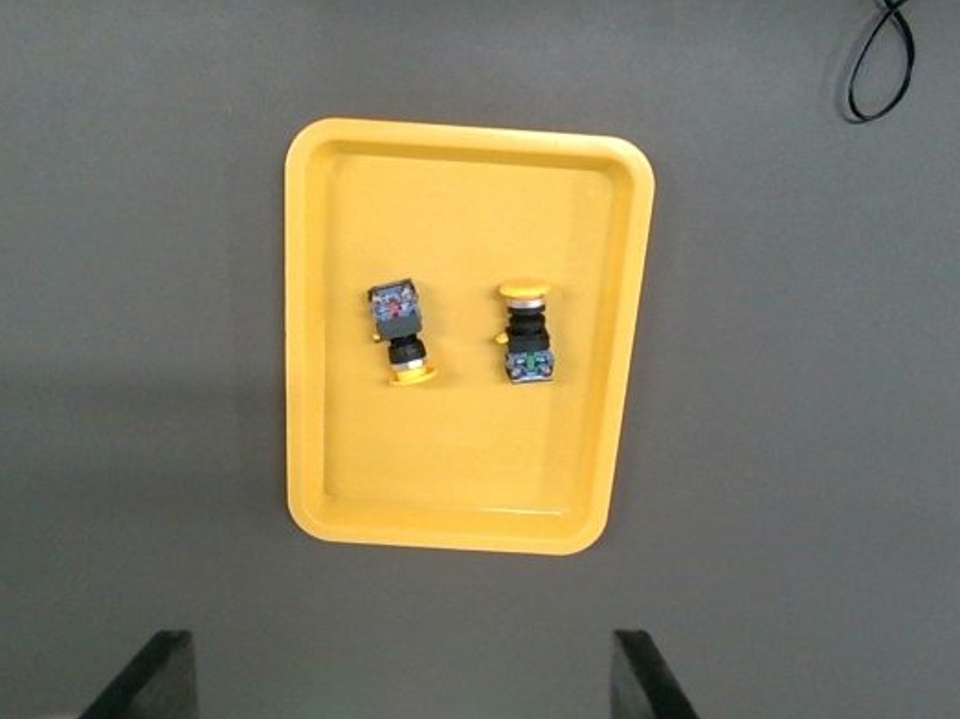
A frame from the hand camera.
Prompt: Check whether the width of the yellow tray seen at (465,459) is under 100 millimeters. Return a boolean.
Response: false

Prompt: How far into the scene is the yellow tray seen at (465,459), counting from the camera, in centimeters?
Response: 60.2 centimeters

